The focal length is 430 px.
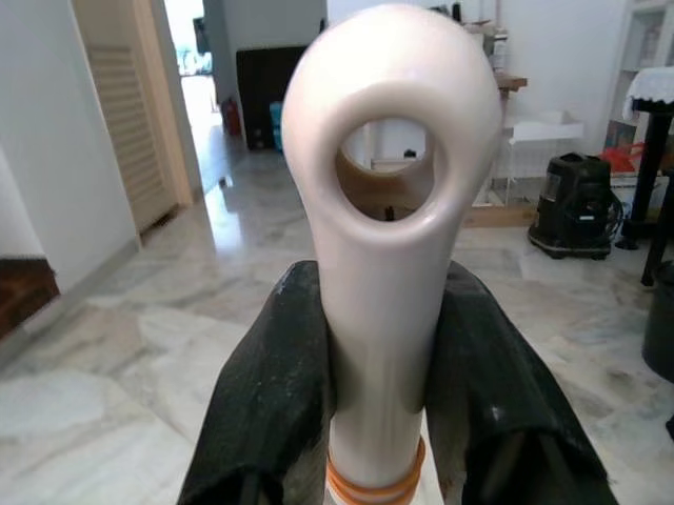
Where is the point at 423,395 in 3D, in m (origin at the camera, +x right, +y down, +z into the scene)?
(0.016, 0.028, 0.083)

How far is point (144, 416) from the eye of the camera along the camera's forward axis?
3.380ft

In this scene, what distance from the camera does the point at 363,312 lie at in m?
0.07

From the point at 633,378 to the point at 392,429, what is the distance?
1213mm

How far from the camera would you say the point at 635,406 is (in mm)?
961

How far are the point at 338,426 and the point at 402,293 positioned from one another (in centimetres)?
3.7

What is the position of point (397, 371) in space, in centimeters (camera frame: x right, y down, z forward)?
(1.0, 2.1, 7.3)

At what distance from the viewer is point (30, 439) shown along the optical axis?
3.269 feet

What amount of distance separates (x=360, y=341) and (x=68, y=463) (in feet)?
3.73

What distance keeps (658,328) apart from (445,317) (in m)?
1.20

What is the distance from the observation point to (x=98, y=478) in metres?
0.89

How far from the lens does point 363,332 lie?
68 millimetres

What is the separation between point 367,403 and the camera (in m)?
0.08

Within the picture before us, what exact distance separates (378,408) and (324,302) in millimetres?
24

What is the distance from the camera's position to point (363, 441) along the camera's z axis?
0.09 metres

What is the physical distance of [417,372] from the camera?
76 mm

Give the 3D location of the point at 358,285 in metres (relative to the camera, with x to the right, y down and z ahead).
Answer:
(0.003, 0.005, 0.064)

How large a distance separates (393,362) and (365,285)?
0.055 ft
